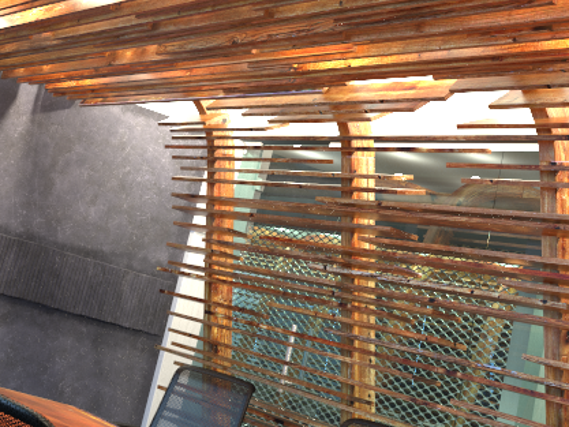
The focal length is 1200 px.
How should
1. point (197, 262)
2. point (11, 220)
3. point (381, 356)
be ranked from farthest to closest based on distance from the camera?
1. point (197, 262)
2. point (11, 220)
3. point (381, 356)

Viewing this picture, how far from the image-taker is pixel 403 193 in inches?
271

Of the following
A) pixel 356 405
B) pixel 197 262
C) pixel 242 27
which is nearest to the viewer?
pixel 242 27

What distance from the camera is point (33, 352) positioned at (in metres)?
9.92

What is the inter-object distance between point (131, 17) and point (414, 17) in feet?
6.53

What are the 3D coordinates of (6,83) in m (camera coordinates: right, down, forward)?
(-2.26, -1.02, 9.64)

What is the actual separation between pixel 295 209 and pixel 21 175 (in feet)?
9.63

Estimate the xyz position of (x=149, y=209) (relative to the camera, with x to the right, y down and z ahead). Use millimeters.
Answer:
(-1158, -31, 10444)

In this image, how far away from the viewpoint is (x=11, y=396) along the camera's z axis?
277 inches

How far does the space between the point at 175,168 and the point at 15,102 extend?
1590mm

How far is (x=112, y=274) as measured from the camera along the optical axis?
1025 centimetres

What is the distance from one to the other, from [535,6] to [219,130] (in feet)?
13.3

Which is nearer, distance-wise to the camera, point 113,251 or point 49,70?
point 49,70

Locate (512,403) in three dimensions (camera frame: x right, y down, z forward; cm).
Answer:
(133, 108, 765)

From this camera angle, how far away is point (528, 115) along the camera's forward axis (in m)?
7.92

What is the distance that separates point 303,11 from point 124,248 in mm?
5161

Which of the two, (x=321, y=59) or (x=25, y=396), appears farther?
(x=25, y=396)

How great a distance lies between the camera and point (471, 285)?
26.7 feet

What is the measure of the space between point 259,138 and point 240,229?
8.63 ft

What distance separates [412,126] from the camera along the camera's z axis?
885cm

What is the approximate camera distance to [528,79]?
19.1ft

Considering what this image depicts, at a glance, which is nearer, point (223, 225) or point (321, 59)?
point (321, 59)

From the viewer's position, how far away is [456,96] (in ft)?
28.0
